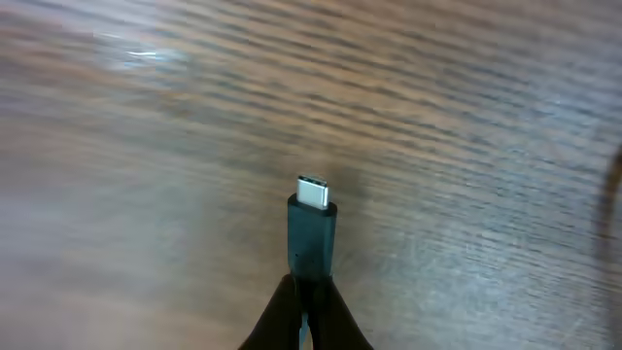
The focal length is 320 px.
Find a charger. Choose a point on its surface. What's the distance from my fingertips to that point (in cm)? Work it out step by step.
Where the fingertips would meet: at (307, 290), depth ~ 9.5 cm
Charger: at (312, 231), depth ~ 8.1 cm
Forward = object depth - fingertip depth = 8.1 - 9.5 = -1.4 cm
Right of the fingertips ~ 0.1 cm
Down from the fingertips ~ -2.0 cm
Distance = sqrt(forward**2 + right**2 + down**2) = sqrt((-1.4)**2 + 0.1**2 + (-2.0)**2) = 2.4 cm
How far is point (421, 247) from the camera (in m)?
0.096
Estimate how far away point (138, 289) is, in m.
0.111
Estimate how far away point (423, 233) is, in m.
0.094
